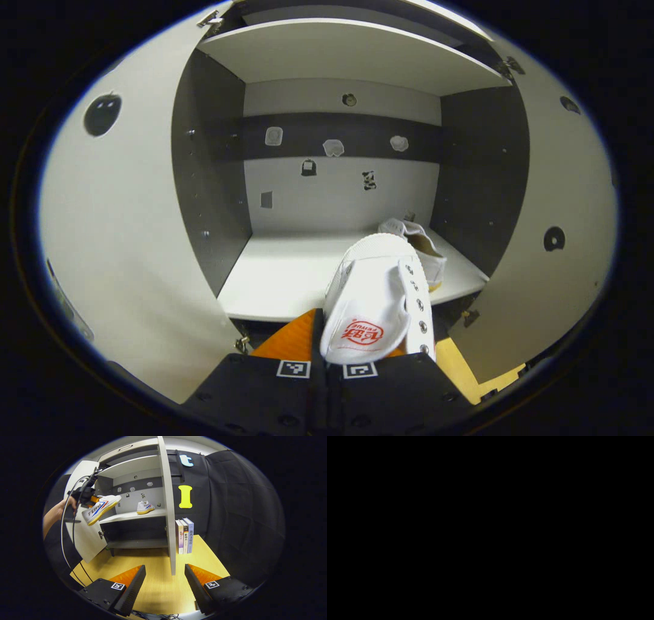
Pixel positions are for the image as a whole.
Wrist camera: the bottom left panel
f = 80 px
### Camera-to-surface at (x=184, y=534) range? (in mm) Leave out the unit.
502

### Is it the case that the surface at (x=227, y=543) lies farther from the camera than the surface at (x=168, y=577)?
yes

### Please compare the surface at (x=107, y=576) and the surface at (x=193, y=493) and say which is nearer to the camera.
surface at (x=107, y=576)

